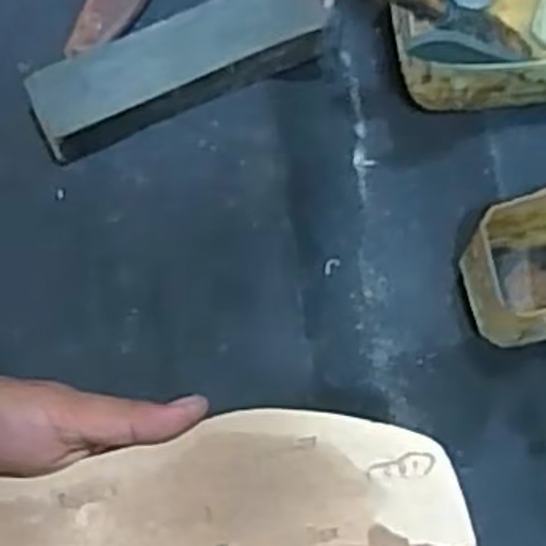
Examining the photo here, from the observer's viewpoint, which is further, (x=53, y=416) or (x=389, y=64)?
(x=389, y=64)

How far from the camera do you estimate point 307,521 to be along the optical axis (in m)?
0.393

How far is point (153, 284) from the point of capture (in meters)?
0.605

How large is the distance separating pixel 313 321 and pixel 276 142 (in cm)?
12.1

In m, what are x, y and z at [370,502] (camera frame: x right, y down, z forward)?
(0.041, 0.095, 0.394)

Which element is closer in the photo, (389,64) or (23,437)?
(23,437)

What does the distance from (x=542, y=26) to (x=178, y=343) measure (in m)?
0.318

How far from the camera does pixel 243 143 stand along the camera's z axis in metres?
0.636

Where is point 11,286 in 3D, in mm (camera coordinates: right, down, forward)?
(-164, 9, 603)

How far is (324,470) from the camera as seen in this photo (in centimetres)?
39.8

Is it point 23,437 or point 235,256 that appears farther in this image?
point 235,256

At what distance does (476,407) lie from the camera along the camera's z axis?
1.937 ft

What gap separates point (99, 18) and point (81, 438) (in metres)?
0.353

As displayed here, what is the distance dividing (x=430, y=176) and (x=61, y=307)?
260 millimetres

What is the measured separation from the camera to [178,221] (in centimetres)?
61.9

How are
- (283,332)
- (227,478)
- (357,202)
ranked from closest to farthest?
(227,478) → (283,332) → (357,202)

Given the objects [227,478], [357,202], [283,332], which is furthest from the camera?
[357,202]

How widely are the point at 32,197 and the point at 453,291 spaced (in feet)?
0.916

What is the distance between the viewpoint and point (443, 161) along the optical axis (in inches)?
25.82

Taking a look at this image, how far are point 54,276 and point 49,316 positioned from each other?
2.6 cm

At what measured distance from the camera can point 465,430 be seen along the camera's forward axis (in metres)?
0.590

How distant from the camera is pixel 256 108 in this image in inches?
25.49

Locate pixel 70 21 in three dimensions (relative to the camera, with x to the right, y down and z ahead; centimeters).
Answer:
(-13.8, -17.0, 66.9)
